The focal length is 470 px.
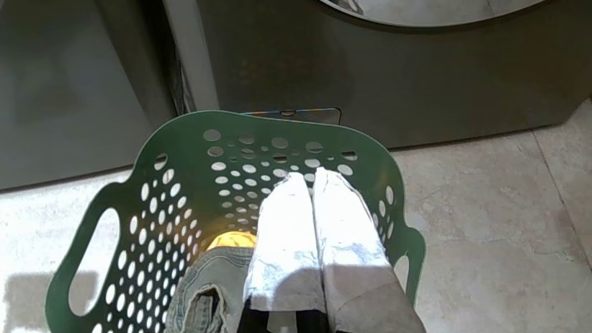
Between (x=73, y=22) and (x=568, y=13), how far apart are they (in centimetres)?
57.0

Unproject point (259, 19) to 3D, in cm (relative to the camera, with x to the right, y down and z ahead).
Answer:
(-4.1, -16.2, 52.9)

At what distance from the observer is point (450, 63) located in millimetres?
602

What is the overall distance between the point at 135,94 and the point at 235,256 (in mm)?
270

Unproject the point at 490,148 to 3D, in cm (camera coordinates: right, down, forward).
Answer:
(33.0, -3.0, 81.3)

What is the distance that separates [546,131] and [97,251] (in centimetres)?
78.3

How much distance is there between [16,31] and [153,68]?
165 millimetres

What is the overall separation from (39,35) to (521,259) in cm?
73.0

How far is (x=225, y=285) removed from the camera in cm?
51.4

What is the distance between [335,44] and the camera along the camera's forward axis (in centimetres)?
55.9

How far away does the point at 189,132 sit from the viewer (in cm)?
48.1

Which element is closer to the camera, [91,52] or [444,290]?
[91,52]

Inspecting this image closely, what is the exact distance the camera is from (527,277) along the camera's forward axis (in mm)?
703

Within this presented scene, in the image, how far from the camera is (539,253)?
0.724 metres

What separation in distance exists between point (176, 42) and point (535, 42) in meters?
0.441

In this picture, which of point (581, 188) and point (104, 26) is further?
point (581, 188)

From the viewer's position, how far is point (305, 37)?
551 millimetres

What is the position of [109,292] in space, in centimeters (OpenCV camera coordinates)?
(-17.1, 11.5, 40.6)

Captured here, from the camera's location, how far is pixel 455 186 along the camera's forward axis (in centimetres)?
77.8

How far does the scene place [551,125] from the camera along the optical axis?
2.744 ft
